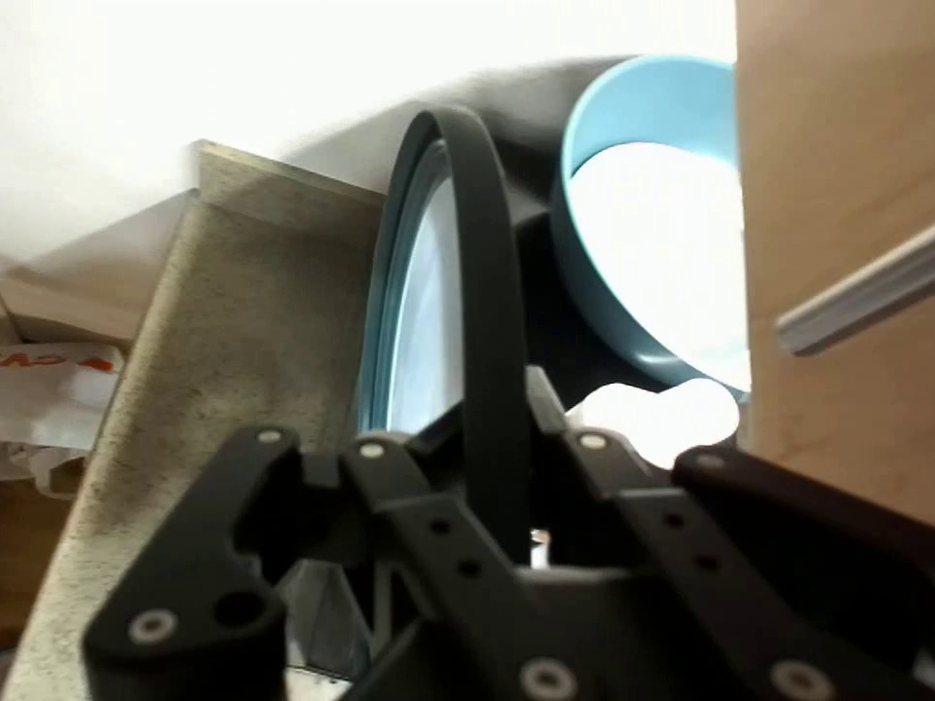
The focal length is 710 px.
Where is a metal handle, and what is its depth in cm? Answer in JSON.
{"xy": [912, 274], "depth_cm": 14.7}
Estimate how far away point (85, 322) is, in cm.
137.5
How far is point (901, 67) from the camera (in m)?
0.204
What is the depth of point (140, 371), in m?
0.791
